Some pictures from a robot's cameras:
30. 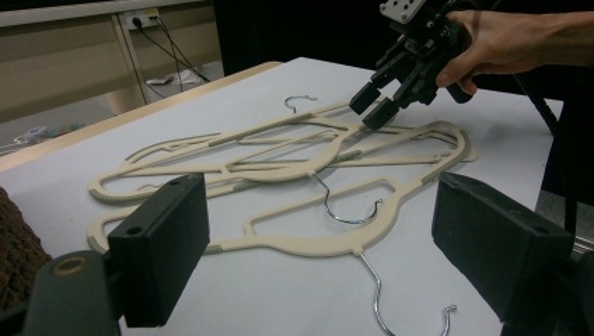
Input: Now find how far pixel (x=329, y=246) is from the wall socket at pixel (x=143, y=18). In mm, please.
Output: Around 1633 mm.
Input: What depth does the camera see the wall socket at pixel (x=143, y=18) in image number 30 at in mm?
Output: Around 1459 mm.
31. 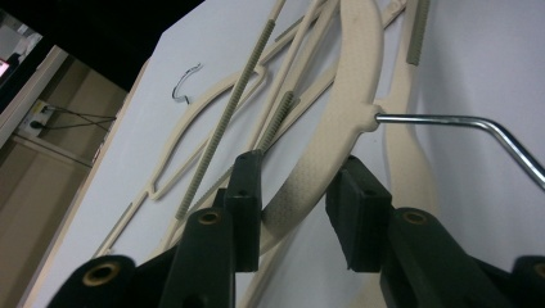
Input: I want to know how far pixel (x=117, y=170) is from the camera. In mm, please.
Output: Around 341 mm.
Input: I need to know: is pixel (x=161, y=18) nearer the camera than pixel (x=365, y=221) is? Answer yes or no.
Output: No.
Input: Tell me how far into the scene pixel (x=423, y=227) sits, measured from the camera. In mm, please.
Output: Around 66 mm.
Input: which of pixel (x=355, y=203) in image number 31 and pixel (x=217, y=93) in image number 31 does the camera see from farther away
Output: Pixel (x=217, y=93) in image number 31.
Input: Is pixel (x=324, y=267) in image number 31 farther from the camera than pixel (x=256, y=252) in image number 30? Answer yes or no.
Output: No.
